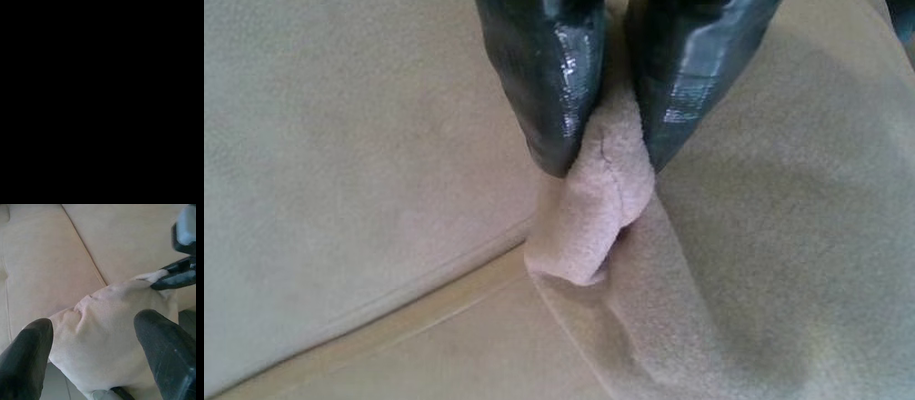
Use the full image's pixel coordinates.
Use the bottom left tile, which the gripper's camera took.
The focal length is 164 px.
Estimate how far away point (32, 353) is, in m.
0.07
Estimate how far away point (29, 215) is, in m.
0.79
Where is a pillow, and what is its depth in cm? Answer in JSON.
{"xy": [110, 322], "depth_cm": 26.8}
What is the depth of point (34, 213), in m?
0.80
